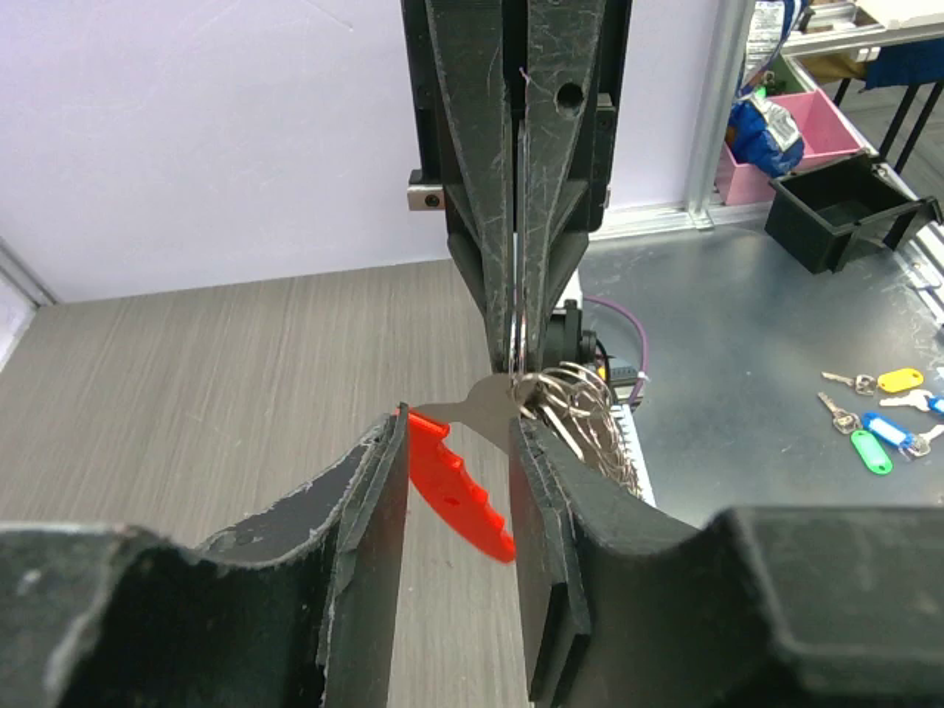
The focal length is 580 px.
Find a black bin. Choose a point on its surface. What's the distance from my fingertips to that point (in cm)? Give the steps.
Where the fingertips would meet: pixel (460, 428), depth: about 14.9 cm
Black bin: pixel (823, 239), depth: about 68.7 cm
Ahead = object depth - fingertip depth = 68.7 - 14.9 = 53.8 cm
Right of the fingertips: about 42.3 cm
Down from the fingertips: about -15.9 cm
Straight-line distance = sqrt(ahead^2 + right^2 + down^2) = sqrt(53.8^2 + 42.3^2 + (-15.9)^2) = 70.3 cm
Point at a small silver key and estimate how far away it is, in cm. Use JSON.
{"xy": [916, 398], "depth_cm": 60.5}
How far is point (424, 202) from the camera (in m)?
0.23
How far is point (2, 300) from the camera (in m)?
0.84
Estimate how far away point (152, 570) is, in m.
0.03
